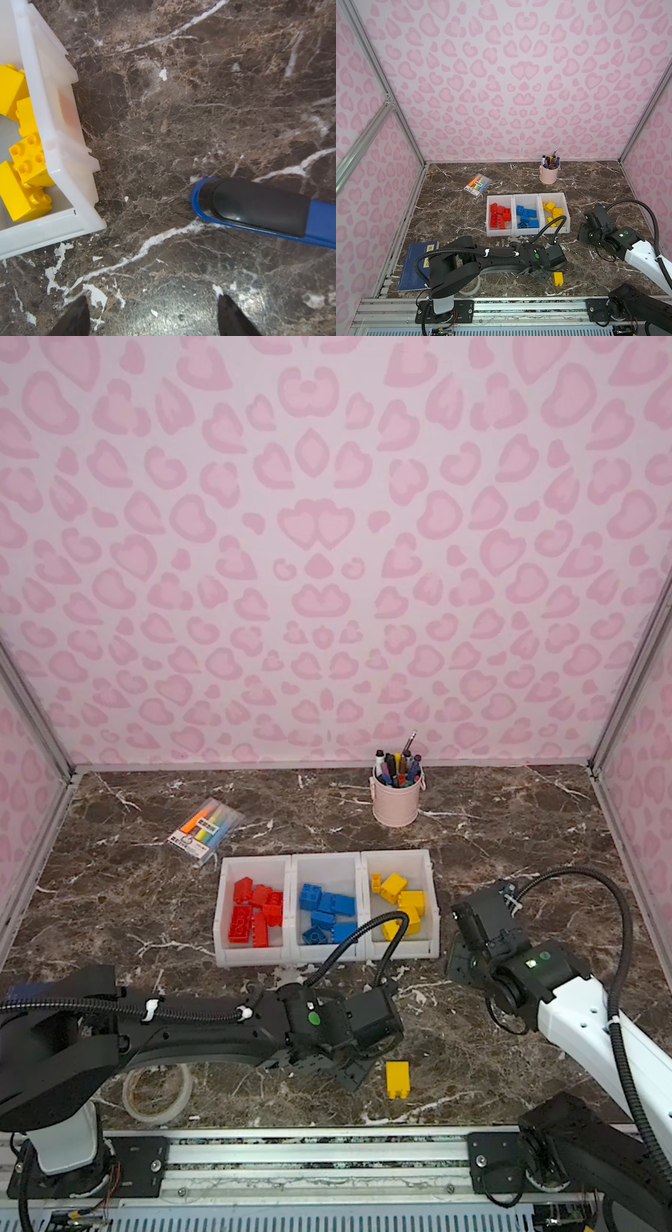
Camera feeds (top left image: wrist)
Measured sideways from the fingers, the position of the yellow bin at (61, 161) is 0.055 m left.
